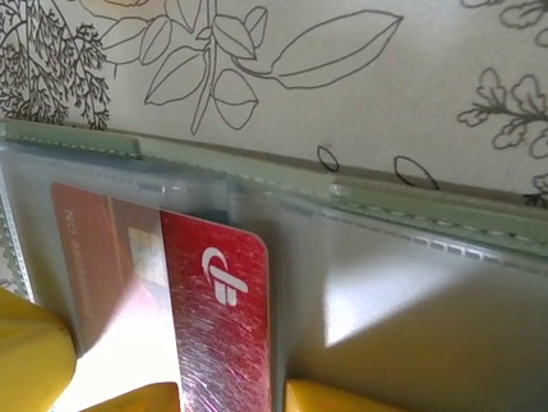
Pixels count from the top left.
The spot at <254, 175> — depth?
8.4 cm

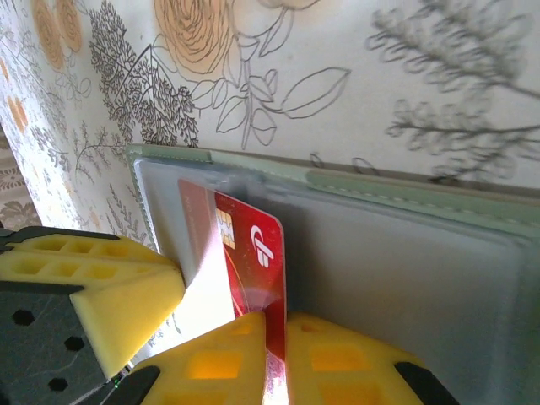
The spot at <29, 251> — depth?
12.3 cm

